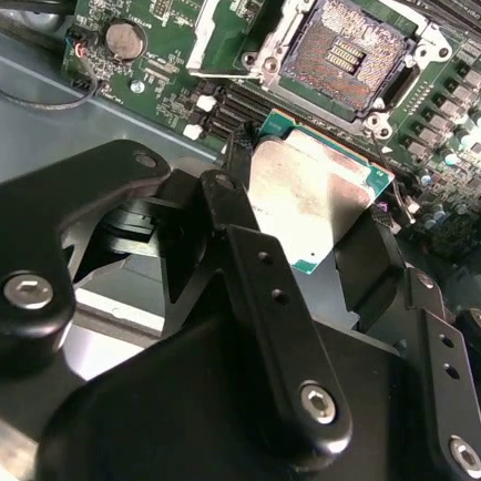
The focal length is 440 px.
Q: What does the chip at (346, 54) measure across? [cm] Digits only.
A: 5.8
